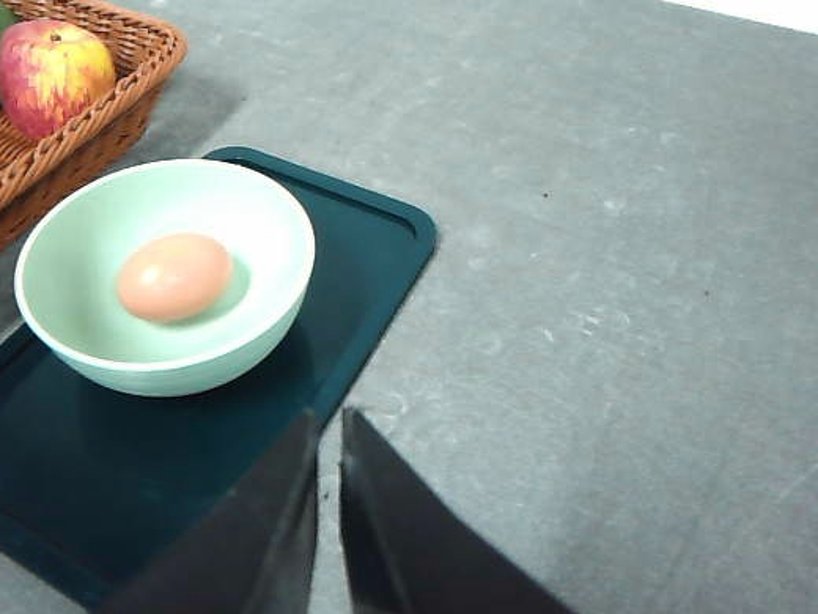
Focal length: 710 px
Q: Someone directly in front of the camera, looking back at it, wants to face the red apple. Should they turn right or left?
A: Right.
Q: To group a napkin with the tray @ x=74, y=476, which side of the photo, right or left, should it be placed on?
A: Left.
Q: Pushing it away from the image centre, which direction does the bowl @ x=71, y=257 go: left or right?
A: Left.
